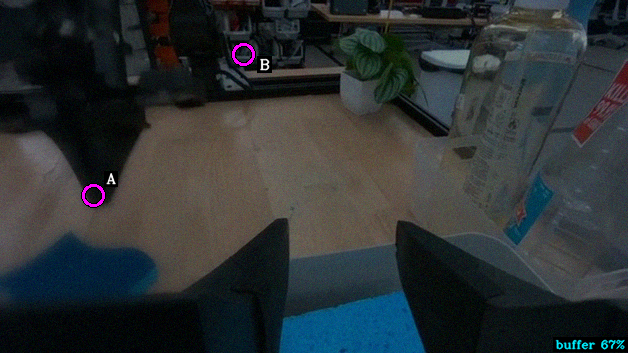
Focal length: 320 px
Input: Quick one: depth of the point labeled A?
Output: Around 25.5 cm.
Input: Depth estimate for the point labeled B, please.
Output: Around 213.1 cm.
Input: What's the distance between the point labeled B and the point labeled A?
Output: Around 208.1 cm.
